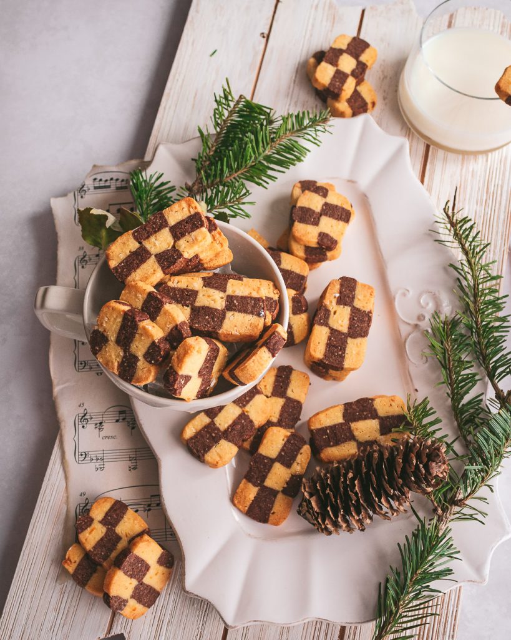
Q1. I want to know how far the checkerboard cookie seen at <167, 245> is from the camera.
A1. 43.7cm

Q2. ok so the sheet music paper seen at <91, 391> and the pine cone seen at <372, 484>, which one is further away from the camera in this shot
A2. the sheet music paper

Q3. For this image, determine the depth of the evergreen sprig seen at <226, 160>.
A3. 50.4cm

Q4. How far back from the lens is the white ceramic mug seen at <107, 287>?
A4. 45.2cm

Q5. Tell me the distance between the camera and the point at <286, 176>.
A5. 52.7cm

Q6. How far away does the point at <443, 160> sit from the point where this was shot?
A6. 55.4cm

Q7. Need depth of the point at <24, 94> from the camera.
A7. 63.1cm

